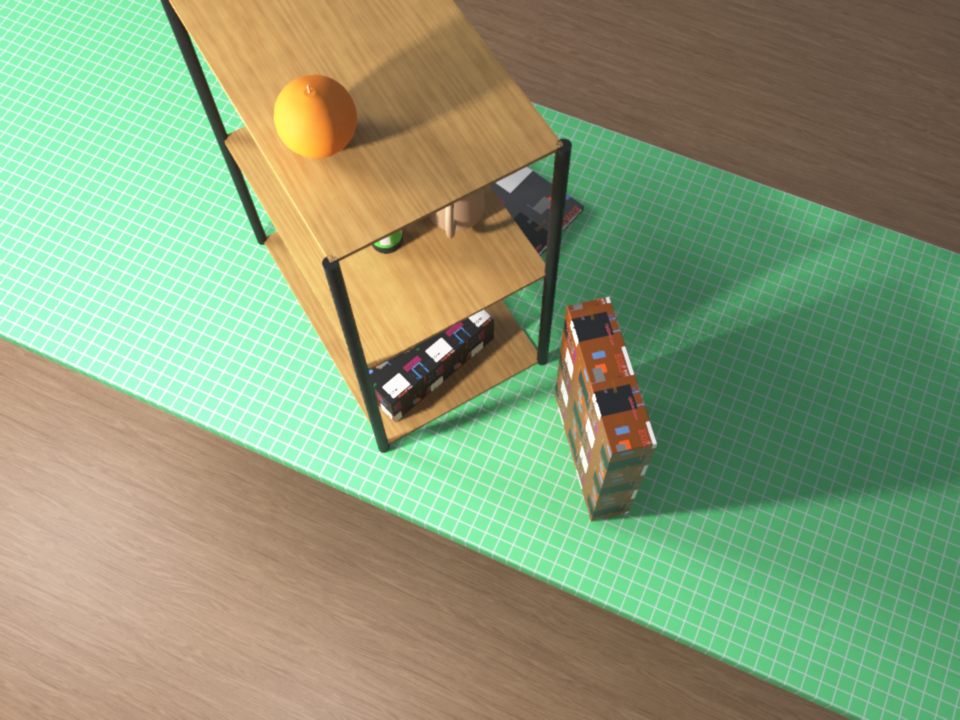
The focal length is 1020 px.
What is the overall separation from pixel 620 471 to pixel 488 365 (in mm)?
356

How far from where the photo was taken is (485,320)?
151.4cm

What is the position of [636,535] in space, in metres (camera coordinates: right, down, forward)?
(0.222, 0.249, 1.451)

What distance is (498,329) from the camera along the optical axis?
1584 mm

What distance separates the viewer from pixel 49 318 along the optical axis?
1.61 m

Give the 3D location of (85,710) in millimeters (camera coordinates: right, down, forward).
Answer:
(-862, 766, 2233)

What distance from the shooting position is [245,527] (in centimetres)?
240.1

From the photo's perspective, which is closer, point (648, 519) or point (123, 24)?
point (648, 519)

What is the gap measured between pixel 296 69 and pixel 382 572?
1.47 m

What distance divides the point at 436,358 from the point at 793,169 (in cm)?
168.7

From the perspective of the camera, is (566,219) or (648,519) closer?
(648,519)

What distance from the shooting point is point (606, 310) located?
4.189ft

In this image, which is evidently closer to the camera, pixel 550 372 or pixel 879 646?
pixel 879 646

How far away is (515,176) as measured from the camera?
1.69 m

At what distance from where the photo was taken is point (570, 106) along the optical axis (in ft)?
9.52

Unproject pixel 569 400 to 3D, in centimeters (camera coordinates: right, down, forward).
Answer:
(12.4, 5.6, 141.6)

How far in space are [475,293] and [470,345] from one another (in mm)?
226

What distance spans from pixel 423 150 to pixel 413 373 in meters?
0.47

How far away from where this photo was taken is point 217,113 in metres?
1.36

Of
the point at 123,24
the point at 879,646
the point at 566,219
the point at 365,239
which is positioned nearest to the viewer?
the point at 365,239

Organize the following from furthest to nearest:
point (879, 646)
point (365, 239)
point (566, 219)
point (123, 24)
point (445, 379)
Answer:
point (123, 24) > point (566, 219) > point (445, 379) > point (879, 646) > point (365, 239)

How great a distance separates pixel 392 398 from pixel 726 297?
55.5 centimetres

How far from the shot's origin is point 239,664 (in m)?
2.27
